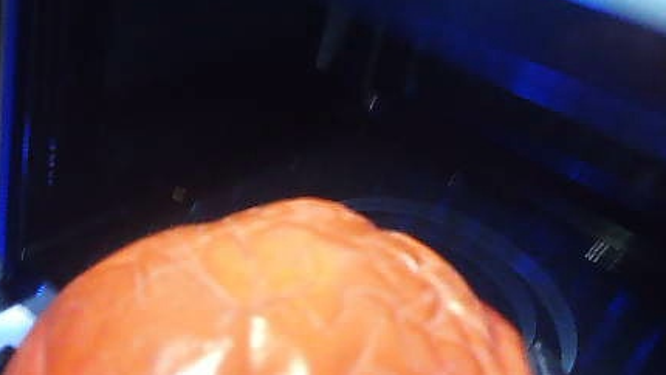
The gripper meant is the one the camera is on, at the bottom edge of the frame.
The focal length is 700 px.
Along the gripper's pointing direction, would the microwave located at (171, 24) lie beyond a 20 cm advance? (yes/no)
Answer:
Yes.
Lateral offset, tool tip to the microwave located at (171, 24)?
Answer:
Left 8.7 cm.
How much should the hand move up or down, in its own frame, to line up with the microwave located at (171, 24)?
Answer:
Down 8.7 cm.
